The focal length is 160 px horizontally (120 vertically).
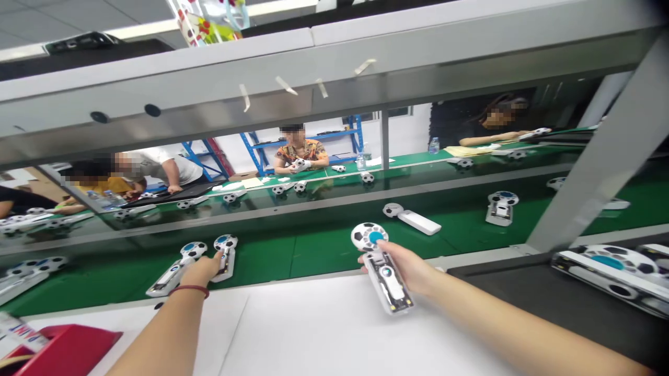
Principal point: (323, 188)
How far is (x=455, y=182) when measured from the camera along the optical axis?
73.9cm

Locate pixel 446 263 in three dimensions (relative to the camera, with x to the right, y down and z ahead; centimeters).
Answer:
(26.5, 21.3, 35.4)

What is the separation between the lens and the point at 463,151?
1264mm

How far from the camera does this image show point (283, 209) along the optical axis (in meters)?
0.75

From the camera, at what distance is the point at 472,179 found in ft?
2.43

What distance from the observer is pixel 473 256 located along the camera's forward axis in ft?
1.22

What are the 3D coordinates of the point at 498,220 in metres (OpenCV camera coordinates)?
(0.474, 0.112, 0.446)

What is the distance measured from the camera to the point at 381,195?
2.439ft

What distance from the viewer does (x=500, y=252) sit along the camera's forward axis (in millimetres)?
368

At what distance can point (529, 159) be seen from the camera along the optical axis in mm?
977

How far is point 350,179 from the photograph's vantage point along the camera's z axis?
4.774 feet

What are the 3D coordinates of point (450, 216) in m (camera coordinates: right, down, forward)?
(0.419, 0.123, 0.542)
